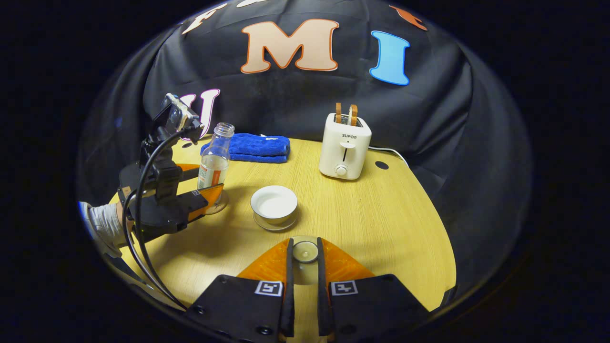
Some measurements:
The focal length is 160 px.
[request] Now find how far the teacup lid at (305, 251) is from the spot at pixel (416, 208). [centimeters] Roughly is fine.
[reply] approx. 38 cm
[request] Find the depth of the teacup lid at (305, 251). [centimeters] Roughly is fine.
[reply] approx. 12 cm
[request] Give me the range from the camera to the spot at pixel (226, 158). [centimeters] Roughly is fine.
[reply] approx. 25 cm
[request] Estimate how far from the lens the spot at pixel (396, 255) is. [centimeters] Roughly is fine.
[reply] approx. 22 cm
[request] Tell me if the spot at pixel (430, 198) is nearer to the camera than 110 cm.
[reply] yes
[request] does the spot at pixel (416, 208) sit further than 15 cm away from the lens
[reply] yes
